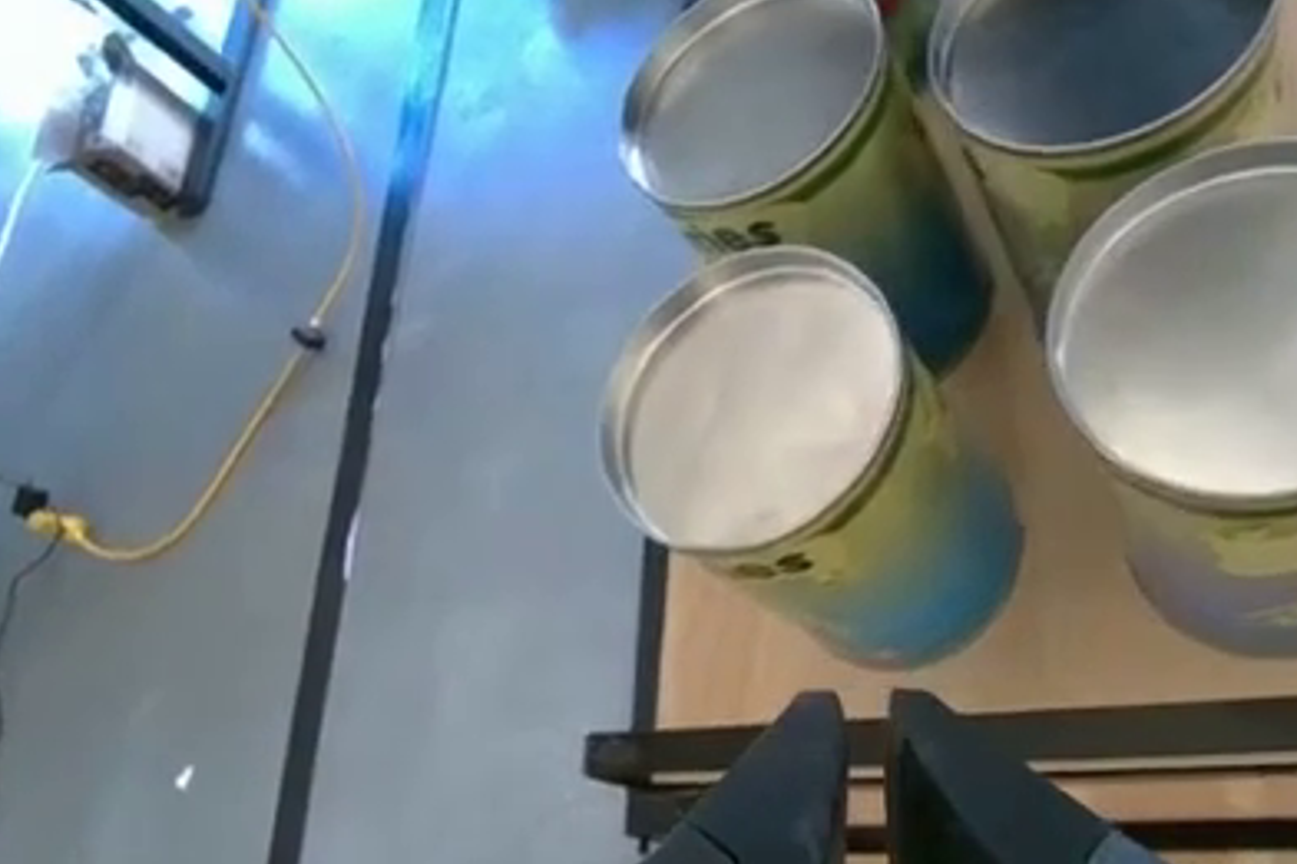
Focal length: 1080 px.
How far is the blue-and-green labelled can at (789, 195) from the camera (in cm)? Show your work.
True size: about 6.0 cm
Edge pixels: (688, 238), (924, 140)
Size in the image = sqrt((924 - 688)^2 + (238 - 140)^2) = 256 px
Distance from the camera = focal length * true size / size in the image = 1080 * 6.0 / 256 = 25.3 cm
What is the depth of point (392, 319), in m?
2.03
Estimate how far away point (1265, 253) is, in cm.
18.5
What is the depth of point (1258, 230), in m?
0.19
